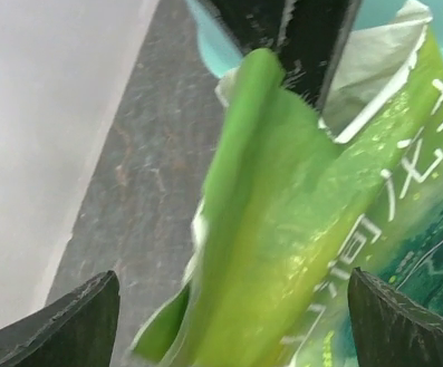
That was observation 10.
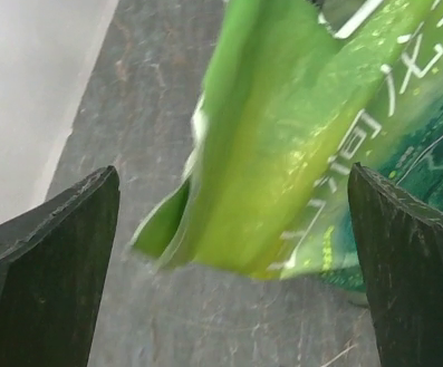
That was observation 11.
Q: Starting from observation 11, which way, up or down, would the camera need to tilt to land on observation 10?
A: up
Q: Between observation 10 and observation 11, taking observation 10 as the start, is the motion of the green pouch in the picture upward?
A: yes
